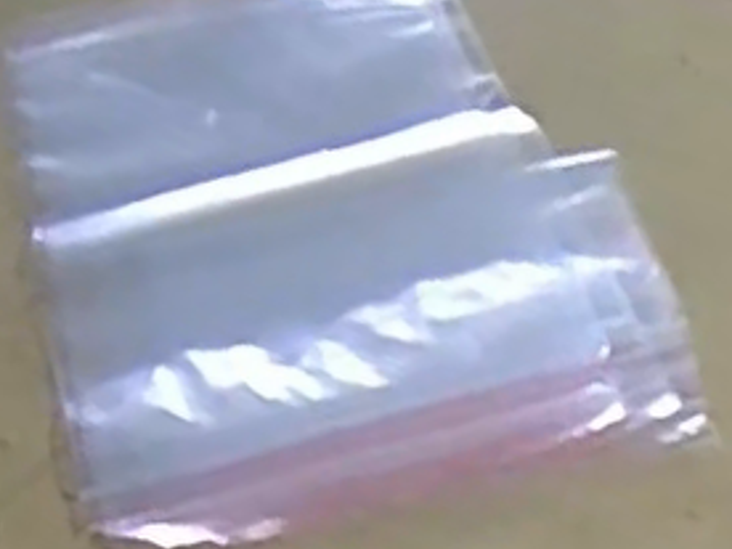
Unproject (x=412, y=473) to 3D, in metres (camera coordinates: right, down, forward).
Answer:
(0.011, 0.048, 0.416)

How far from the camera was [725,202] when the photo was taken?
0.464m

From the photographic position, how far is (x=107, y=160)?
19.19 inches

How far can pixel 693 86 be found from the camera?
1.623 feet

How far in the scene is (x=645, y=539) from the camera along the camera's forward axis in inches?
15.74

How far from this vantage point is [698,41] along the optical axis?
0.507 metres

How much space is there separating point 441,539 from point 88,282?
0.117 meters

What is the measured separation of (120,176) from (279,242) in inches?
2.37

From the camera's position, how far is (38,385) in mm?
444

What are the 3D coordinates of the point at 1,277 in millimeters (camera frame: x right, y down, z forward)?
(-100, 1, 467)

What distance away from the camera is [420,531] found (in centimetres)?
40.8

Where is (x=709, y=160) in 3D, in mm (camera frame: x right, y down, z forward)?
(95, -32, 474)

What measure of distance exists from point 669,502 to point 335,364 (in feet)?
0.292

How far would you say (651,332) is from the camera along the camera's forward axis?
43.6 centimetres

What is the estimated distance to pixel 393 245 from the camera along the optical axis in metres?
0.464

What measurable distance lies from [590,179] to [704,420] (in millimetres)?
86
